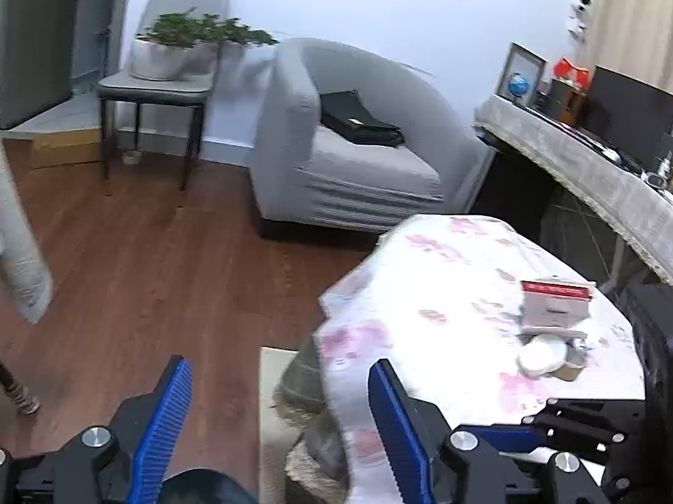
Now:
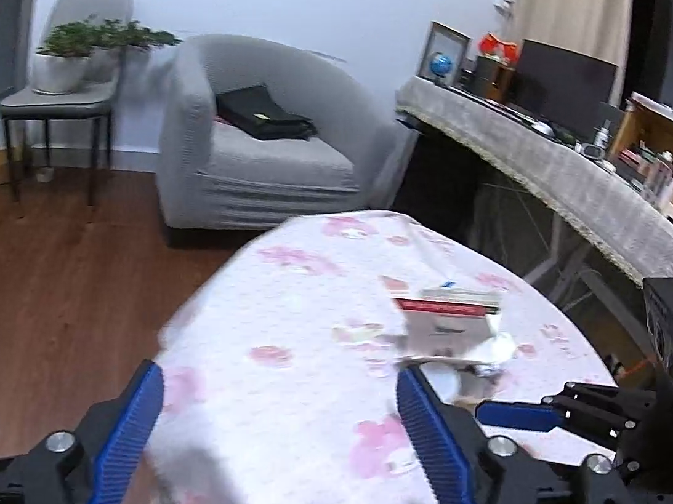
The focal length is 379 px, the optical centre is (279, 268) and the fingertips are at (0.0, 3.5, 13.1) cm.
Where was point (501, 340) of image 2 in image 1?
[593, 324]
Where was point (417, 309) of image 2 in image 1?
[537, 291]
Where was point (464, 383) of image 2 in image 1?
[568, 352]
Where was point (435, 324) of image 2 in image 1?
[546, 306]
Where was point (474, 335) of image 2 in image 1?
[575, 315]
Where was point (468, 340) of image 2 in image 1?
[571, 319]
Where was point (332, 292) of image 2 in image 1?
[464, 275]
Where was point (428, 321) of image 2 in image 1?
[541, 302]
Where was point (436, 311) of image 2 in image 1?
[551, 293]
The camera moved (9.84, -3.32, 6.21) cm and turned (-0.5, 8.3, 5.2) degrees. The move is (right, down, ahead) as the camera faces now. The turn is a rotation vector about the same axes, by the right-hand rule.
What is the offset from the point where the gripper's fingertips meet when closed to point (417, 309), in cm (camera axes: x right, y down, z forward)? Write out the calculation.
In image 1: (537, 291)
Lens distortion: too large to triangulate
Depth by eye ≈ 27.6 cm
Right of the camera ≈ 10.6 cm
Down from the camera ≈ 3.1 cm
From the fingertips = (right, down, depth) - fingertips = (10.6, 3.1, 27.6) - (0.0, 3.5, 13.1) = (10.6, -0.4, 14.5) cm
If I closed now, would that point be between the fingertips? no
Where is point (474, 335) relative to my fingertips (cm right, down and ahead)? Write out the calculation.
In image 1: (575, 315)
Lens distortion: large, but it has little effect on this depth
Without the rotation = (575, 315) rotated by (0.5, -8.3, -5.2) degrees = (497, 285)
Disparity in y = 285 - 335 = -50 px
Pixels from centre = 285 - 268 = 17 px
Depth = (focal length × move down - pixels from centre × move ahead) / disparity = (379 × (-3.32) - 17 × 6.21) / (-50) = (-1258.28 - 105.57) / (-50) = -1363.85 / (-50) = 27.3 cm
Right of the camera ≈ 15.7 cm
Down from the camera ≈ 5.4 cm
From the fingertips = (right, down, depth) - fingertips = (15.7, 5.4, 27.3) - (0.0, 3.5, 13.1) = (15.7, 1.9, 14.2) cm
If I closed now, would that point be between the fingertips? no
